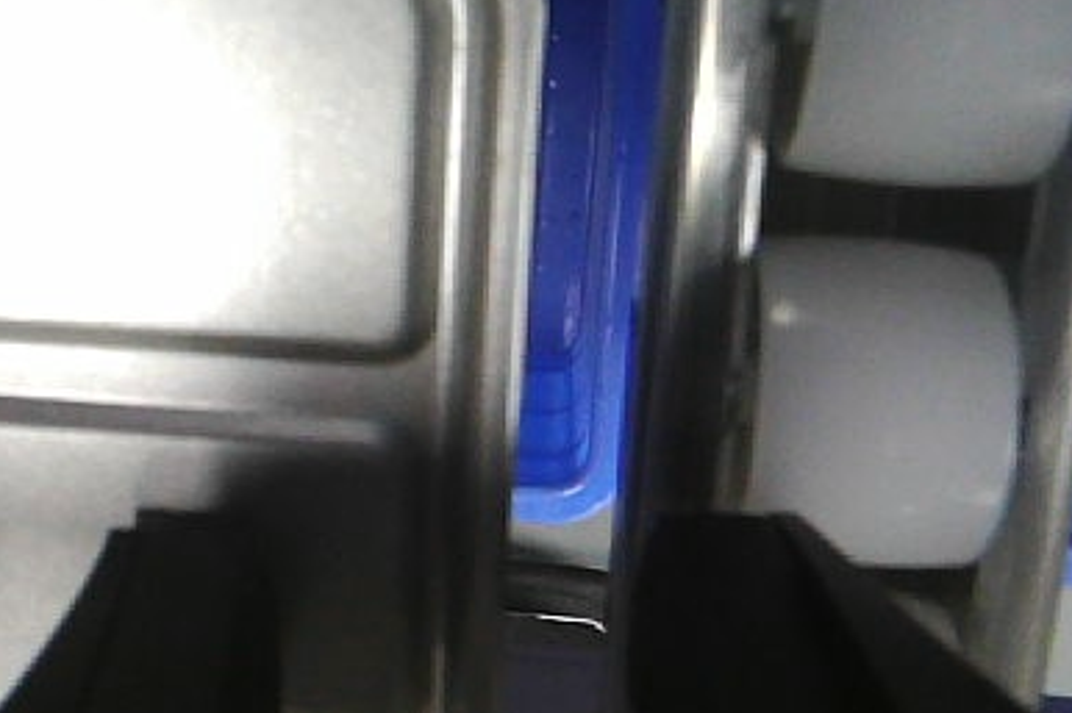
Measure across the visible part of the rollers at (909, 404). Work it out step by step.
Physical span ~ 2.3 cm
Endpoints: (758, 397), (1019, 410)
Apparent span = sqrt((1019 - 758)**2 + (410 - 397)**2) = 261 px
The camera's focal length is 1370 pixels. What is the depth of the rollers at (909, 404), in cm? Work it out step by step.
Depth = focal length * physical span / apparent span = 1370 * 2.3 / 261 = 12.1 cm
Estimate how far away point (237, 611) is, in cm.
9.7
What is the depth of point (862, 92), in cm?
12.6
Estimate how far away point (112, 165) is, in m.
0.121
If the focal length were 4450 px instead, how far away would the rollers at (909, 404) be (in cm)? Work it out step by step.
Depth = focal length * physical span / apparent span = 4450 * 2.3 / 261 = 39.2 cm
